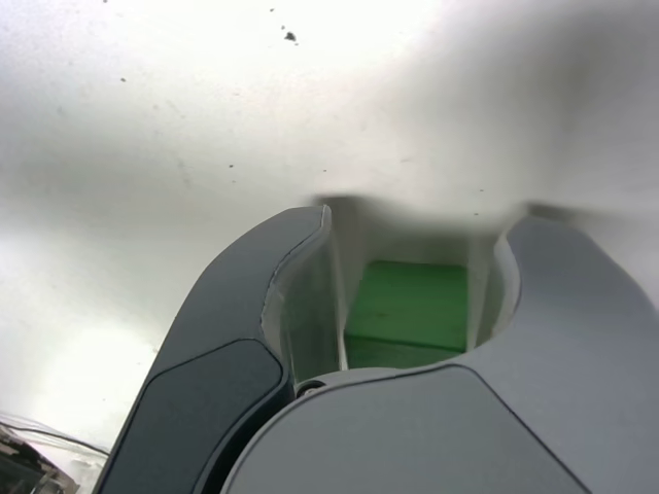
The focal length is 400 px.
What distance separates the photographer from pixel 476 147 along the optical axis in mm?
126

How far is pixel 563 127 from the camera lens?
4.54 inches

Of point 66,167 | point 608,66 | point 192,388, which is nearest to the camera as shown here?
point 192,388

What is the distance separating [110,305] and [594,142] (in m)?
0.252

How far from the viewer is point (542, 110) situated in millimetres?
114

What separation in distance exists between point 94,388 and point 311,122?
312mm

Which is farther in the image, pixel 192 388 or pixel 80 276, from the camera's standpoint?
pixel 80 276

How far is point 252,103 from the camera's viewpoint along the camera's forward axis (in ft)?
0.448

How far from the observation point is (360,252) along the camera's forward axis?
164mm

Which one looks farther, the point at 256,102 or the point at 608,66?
the point at 256,102

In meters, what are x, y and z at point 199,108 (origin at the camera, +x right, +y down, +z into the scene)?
(-0.045, -0.050, 0.143)

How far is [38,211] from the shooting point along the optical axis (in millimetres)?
204

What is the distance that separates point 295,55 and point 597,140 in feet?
0.304

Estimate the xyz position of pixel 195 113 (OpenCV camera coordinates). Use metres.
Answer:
(-0.047, -0.048, 0.145)

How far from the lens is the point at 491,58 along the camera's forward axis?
0.359 ft

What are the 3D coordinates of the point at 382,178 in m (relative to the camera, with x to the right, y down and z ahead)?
(0.020, -0.024, 0.141)

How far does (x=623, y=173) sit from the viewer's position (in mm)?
119

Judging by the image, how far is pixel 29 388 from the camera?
0.370 m

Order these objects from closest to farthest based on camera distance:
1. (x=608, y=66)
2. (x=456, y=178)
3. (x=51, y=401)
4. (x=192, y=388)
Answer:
(x=192, y=388)
(x=608, y=66)
(x=456, y=178)
(x=51, y=401)

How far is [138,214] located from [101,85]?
0.059m

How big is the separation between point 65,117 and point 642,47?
195 millimetres

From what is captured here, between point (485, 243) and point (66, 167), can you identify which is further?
point (66, 167)

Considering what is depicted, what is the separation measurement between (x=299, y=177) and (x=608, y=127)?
98 millimetres
